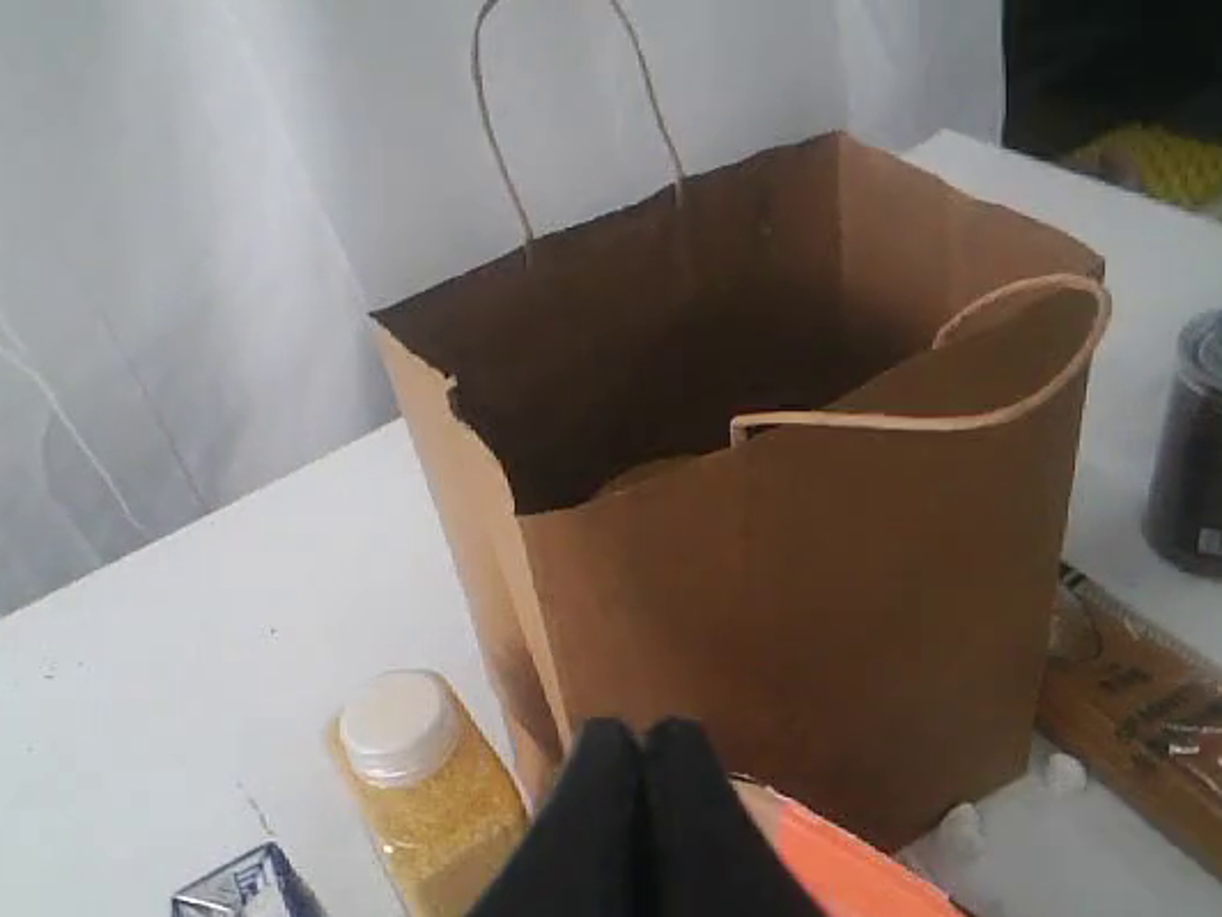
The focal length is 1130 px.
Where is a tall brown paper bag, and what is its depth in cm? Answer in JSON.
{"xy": [823, 584], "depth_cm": 37.4}
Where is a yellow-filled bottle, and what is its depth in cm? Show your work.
Position in the image: (435, 791)
Edges: (370, 831), (499, 761)
Size in the image = sqrt((499 - 370)^2 + (831 - 761)^2) = 147 px
Real size: about 5.2 cm
Depth = focal length * real size / size in the image = 1130 * 5.2 / 147 = 40.0 cm
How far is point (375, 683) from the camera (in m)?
0.42
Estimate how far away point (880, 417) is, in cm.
33.1
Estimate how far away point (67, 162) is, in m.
0.72
